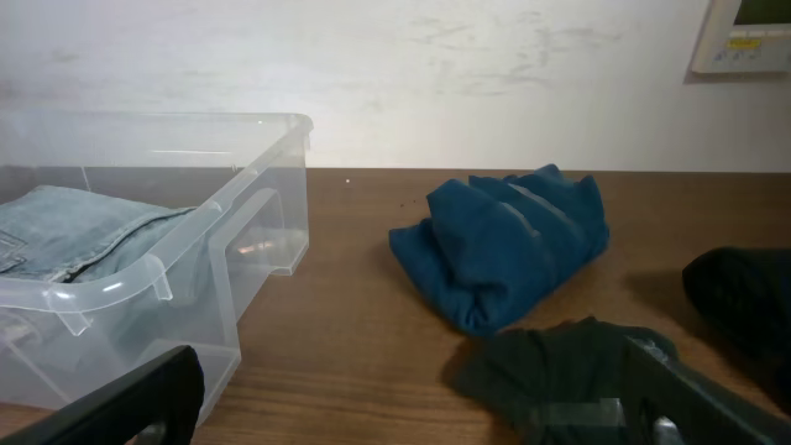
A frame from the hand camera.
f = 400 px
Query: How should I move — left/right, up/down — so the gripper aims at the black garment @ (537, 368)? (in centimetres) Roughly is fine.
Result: 9 cm to the right, 12 cm down.
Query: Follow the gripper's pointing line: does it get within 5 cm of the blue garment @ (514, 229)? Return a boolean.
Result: False
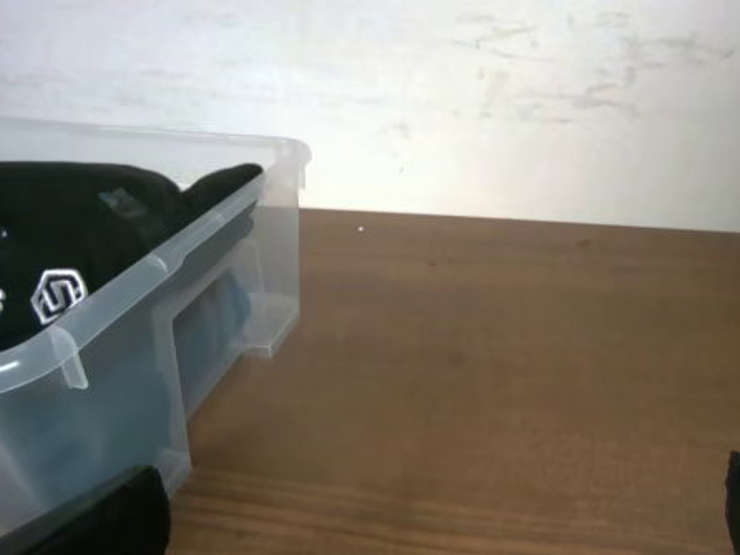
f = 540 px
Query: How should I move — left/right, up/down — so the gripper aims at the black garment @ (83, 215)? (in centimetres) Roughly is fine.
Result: 15 cm to the left, 1 cm up.
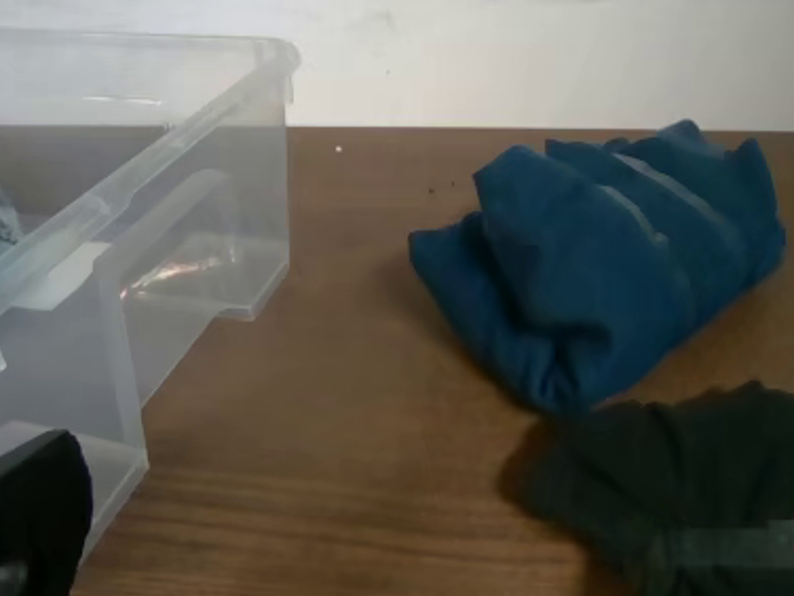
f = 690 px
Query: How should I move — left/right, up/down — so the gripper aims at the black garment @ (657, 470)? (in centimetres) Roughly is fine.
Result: 9 cm to the right, 12 cm down.
